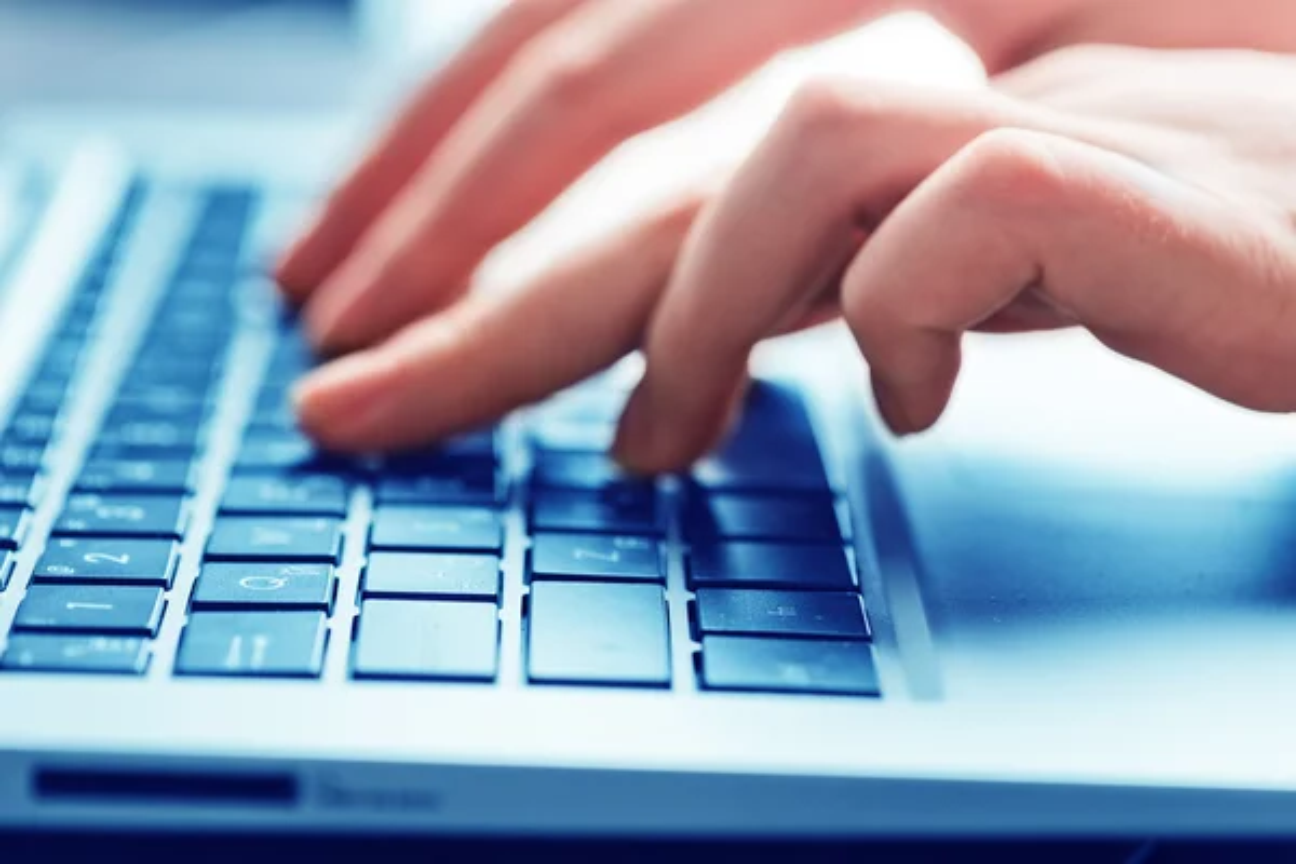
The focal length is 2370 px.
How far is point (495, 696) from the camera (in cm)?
21.3
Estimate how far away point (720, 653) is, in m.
0.221
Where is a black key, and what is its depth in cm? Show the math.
Location: (789, 666)
Edges: (703, 659), (875, 670)
Span in the image = √((875 - 703)² + (670 - 659)²) = 172 px
Real span ≈ 1.6 cm
Depth = focal length · real span / span in the image = 2370 · 1.6 / 172 = 22.0 cm
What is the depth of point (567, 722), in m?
0.210
